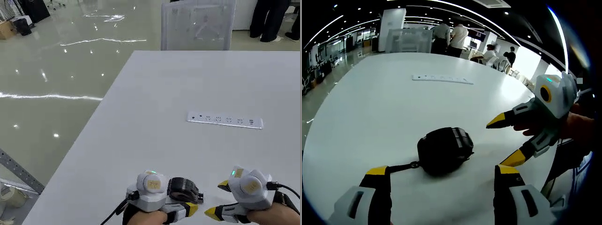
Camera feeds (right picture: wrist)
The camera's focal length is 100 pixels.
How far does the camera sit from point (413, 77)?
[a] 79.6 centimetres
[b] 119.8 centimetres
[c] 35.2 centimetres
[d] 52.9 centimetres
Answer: [c] 35.2 centimetres
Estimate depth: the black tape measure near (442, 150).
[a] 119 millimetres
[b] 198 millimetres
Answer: [a] 119 millimetres
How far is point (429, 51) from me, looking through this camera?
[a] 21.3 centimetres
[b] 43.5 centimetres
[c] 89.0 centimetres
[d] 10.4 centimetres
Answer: [c] 89.0 centimetres
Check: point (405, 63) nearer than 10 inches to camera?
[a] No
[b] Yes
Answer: [a] No
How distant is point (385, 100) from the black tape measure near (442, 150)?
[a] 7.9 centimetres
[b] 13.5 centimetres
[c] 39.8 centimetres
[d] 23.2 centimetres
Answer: [d] 23.2 centimetres
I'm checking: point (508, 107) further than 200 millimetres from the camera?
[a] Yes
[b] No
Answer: [a] Yes
